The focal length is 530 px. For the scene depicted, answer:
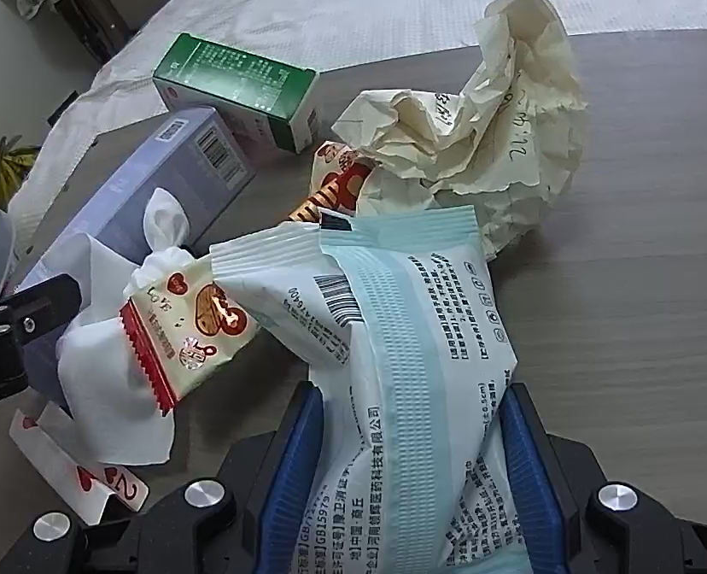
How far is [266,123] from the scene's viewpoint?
0.230 m

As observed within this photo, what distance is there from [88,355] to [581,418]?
0.162 meters

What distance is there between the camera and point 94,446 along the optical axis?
0.167 m

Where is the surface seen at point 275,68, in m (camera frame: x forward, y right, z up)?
(0.224, -0.038, 0.099)

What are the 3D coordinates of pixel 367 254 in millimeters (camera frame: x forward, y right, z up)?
(123, 3, 8)

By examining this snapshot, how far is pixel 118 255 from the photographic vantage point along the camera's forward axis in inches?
7.87

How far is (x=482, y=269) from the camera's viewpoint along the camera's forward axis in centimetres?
12.7

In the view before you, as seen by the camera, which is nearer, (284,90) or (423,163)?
(423,163)

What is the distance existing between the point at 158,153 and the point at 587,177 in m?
0.183

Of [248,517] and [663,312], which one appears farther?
[663,312]

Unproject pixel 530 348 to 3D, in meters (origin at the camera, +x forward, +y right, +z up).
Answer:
(0.153, 0.054, -0.019)

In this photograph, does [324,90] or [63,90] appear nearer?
[324,90]

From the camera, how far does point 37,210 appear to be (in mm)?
583

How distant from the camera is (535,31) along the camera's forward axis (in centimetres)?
13.2

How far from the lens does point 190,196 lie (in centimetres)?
23.1

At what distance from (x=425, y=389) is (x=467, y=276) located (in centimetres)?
3.3

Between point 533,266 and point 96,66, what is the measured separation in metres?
1.960

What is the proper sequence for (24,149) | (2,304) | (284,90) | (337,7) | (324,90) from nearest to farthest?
1. (2,304)
2. (284,90)
3. (324,90)
4. (337,7)
5. (24,149)

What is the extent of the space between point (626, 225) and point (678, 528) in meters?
0.126

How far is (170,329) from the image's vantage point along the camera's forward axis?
16.2 cm

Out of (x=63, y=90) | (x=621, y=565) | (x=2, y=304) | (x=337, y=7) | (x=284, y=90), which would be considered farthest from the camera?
(x=63, y=90)

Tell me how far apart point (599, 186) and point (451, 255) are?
0.089 m

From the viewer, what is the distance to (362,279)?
116mm
